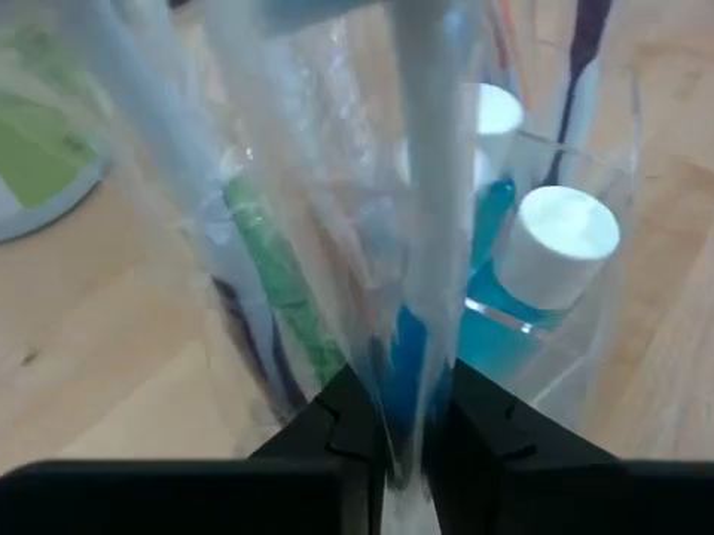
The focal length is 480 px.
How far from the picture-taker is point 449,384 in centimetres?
8.2

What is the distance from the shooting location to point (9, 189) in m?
0.191

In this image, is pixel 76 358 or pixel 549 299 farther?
pixel 76 358

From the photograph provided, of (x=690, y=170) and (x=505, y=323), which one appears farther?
(x=690, y=170)

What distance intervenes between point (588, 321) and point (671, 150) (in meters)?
0.137

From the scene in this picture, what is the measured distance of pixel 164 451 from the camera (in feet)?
0.538

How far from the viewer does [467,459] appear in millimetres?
69

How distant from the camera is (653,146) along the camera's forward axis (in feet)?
0.892

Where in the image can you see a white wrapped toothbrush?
(421,223)

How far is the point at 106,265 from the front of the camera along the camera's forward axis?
8.10 inches

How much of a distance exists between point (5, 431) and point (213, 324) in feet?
0.258

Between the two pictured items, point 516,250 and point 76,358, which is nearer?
point 516,250

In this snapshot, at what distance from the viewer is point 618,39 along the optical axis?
1.098 feet

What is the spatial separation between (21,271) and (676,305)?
0.283m

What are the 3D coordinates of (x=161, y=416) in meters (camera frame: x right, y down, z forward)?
(-0.070, 0.054, 0.170)

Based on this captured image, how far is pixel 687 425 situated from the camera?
18.1cm

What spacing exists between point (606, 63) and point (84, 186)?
0.320 metres

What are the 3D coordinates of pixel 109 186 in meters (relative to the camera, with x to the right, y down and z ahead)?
(-0.120, -0.039, 0.230)
